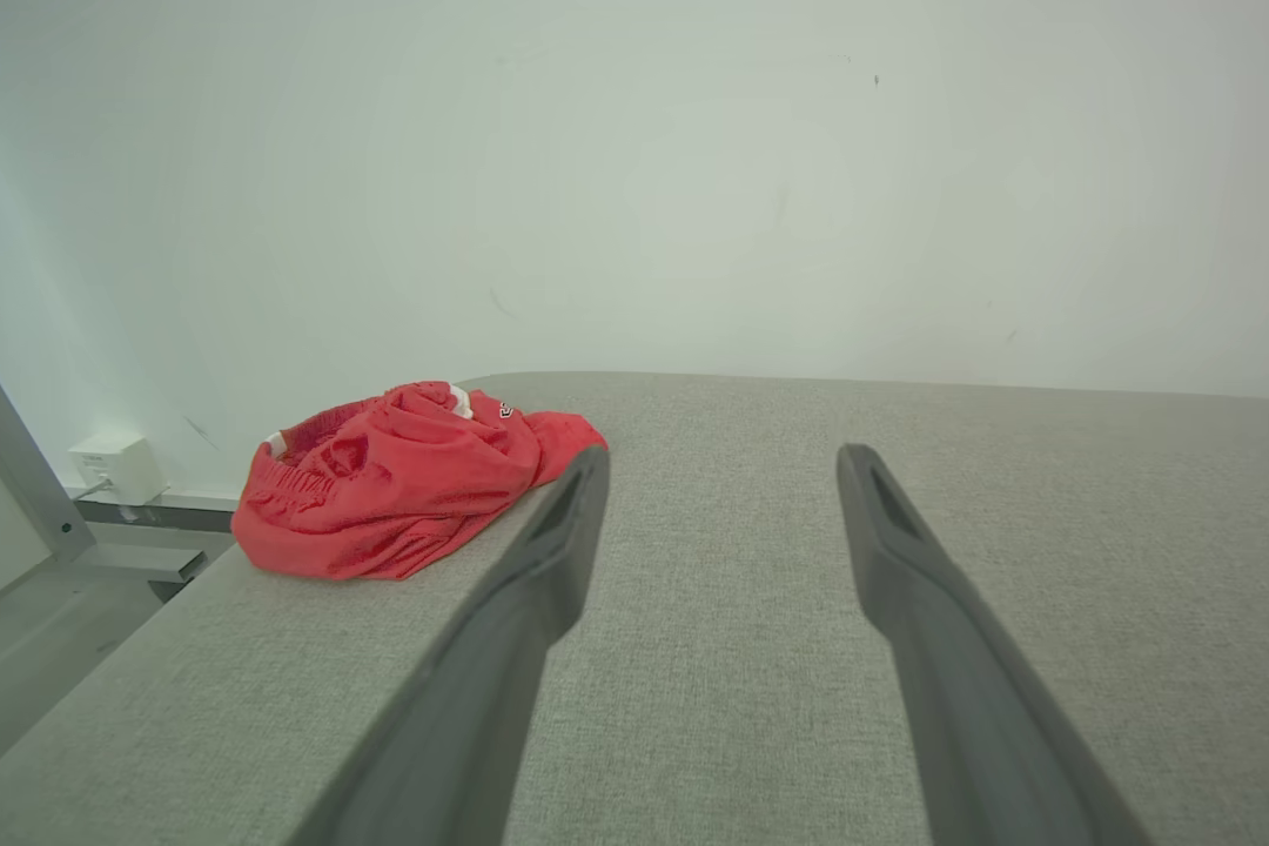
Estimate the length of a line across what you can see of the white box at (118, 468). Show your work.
Actual size ≈ 11.1 cm
Edges: (101, 434), (136, 504)
Size in the image = √((136 - 101)² + (504 - 434)²) = 78 px
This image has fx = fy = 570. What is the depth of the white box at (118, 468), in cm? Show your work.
Distance from the camera = focal length · actual size / size in the image = 570 · 11.1 / 78 = 81.1 cm
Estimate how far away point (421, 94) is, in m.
0.574
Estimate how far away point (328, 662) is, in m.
0.244
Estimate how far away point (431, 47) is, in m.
0.555
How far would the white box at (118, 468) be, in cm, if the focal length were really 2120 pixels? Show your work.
Distance from the camera = focal length · actual size / size in the image = 2120 · 11.1 / 78 = 301.7 cm
